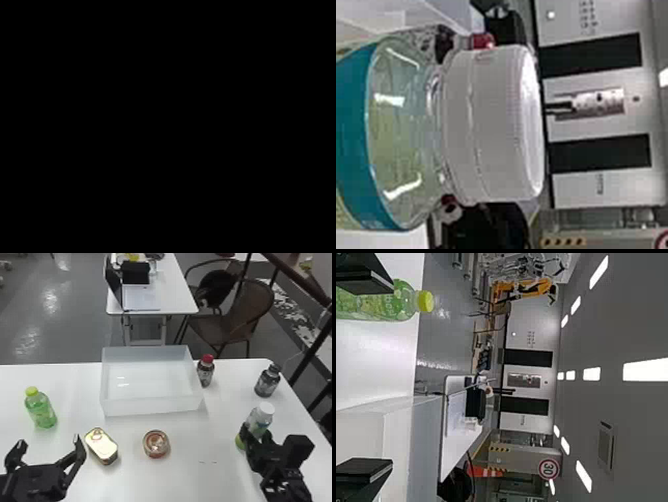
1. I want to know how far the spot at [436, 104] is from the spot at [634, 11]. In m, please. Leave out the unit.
7.30
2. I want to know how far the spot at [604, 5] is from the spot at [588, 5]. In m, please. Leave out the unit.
0.24
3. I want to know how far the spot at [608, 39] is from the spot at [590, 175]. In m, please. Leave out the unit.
2.14
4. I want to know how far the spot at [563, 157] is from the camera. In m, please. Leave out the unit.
7.25
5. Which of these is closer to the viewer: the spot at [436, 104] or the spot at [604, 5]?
spot at [436, 104]
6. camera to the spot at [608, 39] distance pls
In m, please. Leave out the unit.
7.05
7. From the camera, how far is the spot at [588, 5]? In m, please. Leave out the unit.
6.95
